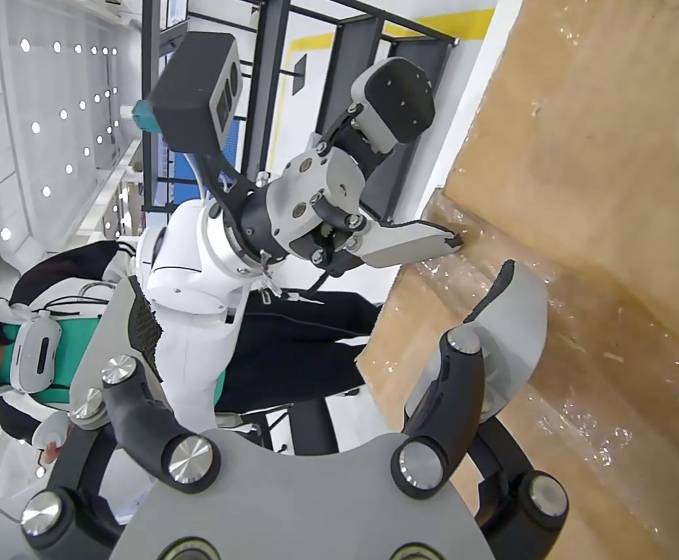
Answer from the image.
How far is the surface at (571, 298) from me, looking through this camera (mm)?
108
how about the surface at (103, 120), is it farther than 8000 mm from the camera
No.
Which of the surface at (387, 477) and the surface at (82, 34) is at the front, depth-wise?
surface at (387, 477)
How much more distant than the surface at (96, 410) is the surface at (560, 147) (mm)?
29
